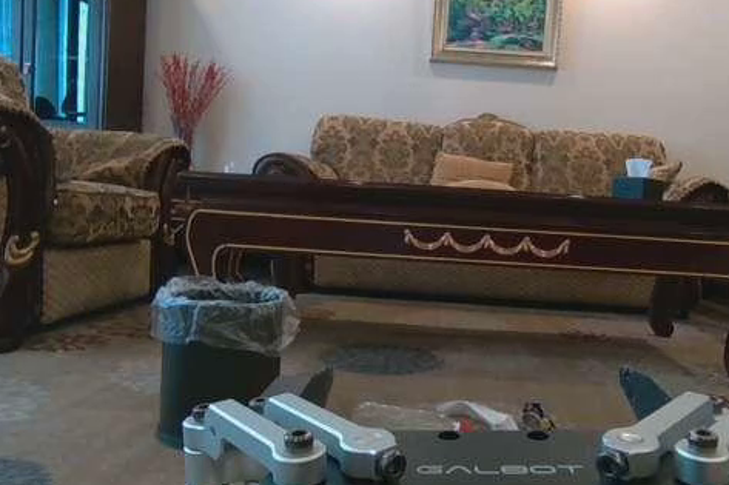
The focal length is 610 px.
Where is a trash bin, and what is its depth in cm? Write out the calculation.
Position in the image: (221, 331)
Edge pixels: (162, 362), (279, 362)
Size in the image = 279 - 162 = 117 px
Physical size ≈ 20.4 cm
Distance = focal length * physical size / size in the image = 610 * 20.4 / 117 = 106.4 cm
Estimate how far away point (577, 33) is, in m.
3.74
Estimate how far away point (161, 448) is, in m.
1.06
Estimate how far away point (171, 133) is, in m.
3.77
